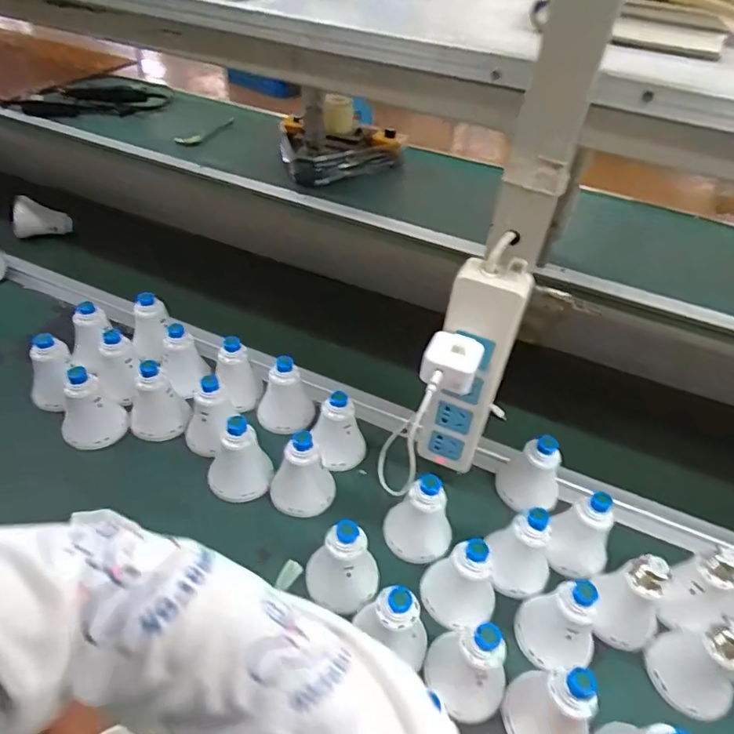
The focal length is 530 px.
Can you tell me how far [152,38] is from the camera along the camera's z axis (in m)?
0.496

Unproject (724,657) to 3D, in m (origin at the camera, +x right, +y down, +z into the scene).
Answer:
(0.271, 0.220, 0.404)

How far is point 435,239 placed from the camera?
3.295 feet

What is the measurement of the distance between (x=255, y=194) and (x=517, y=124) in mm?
801

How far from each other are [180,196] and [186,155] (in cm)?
26.1

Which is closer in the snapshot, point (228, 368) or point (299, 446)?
point (299, 446)

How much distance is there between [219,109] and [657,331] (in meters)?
1.219

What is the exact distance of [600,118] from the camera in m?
0.364

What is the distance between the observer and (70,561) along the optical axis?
23.8 centimetres

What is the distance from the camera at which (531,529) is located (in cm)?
46.8

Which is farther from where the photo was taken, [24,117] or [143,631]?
[24,117]

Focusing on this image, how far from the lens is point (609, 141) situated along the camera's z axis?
0.376 metres

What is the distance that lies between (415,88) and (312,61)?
0.086 metres

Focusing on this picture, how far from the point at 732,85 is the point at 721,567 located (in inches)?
15.27

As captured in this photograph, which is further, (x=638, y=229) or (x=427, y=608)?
(x=638, y=229)

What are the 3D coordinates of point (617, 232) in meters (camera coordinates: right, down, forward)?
(0.567, -0.304, 1.210)

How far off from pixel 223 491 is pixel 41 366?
0.851 ft

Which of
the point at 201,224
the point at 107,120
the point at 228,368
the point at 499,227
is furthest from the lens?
the point at 107,120

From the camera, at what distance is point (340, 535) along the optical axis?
438mm

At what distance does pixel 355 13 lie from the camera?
55.1 centimetres

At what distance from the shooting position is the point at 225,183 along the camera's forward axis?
109.7 cm

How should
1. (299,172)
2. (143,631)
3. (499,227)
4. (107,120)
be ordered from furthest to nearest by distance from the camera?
(107,120), (299,172), (499,227), (143,631)

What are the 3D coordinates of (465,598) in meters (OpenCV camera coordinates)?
(0.087, 0.204, 0.472)
